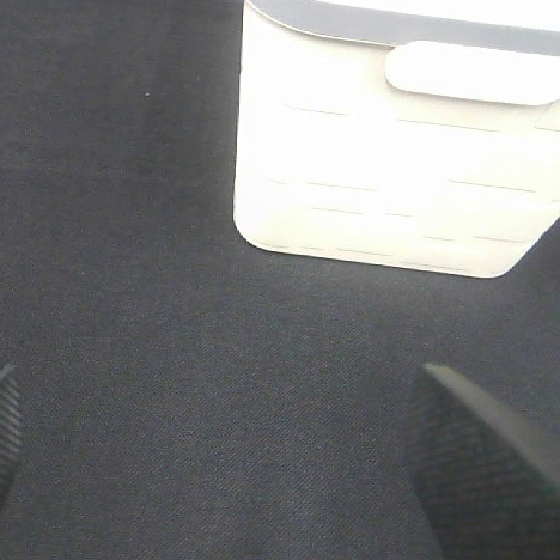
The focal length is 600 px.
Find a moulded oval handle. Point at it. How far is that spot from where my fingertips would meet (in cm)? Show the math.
Where the fingertips would meet: at (215, 407), depth ~ 12.0 cm
Moulded oval handle: at (481, 73), depth ~ 29.2 cm
Ahead = object depth - fingertip depth = 29.2 - 12.0 = 17.2 cm
Right of the fingertips ~ 12.9 cm
Down from the fingertips ~ -11.8 cm
Straight-line distance = sqrt(ahead**2 + right**2 + down**2) = sqrt(17.2**2 + 12.9**2 + (-11.8)**2) = 24.5 cm
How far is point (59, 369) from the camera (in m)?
0.38
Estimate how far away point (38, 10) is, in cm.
63.6
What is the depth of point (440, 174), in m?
0.36
